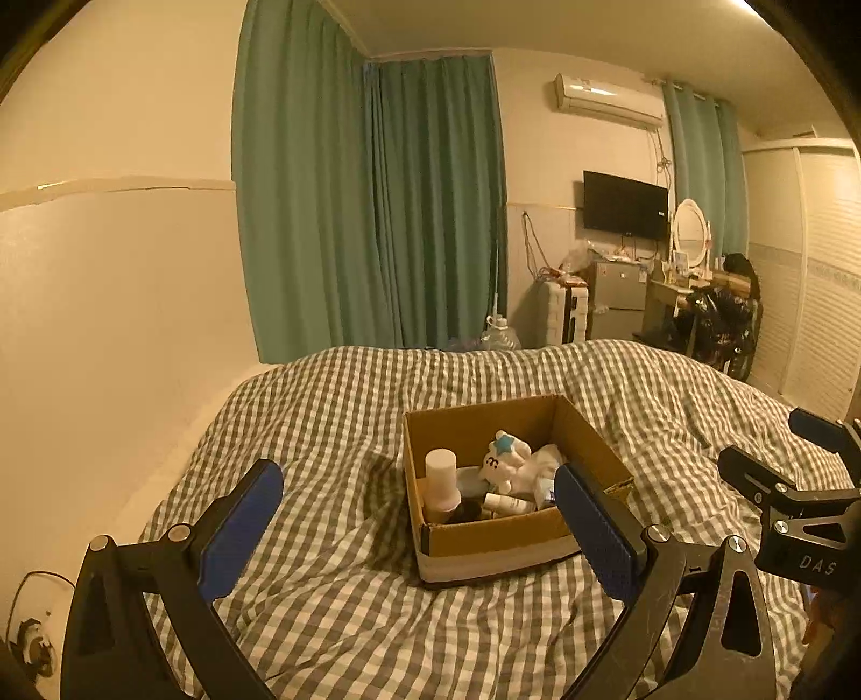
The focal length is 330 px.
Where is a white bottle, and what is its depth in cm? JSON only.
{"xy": [440, 462], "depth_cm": 32.5}
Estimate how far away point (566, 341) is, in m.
1.895
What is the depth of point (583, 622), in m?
0.196
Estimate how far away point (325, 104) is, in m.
1.224
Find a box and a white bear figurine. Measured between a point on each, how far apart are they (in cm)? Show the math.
Box: pixel (461, 552), depth ~ 25.3 cm
White bear figurine: pixel (509, 453), depth ~ 36.0 cm
Difference across the image ~ 9.1 cm
Depth difference = 36.0 - 25.3 = 10.7 cm
Total distance = sqrt(difference across the image**2 + depth difference**2) = sqrt(9.1**2 + 10.7**2) = 14.0 cm
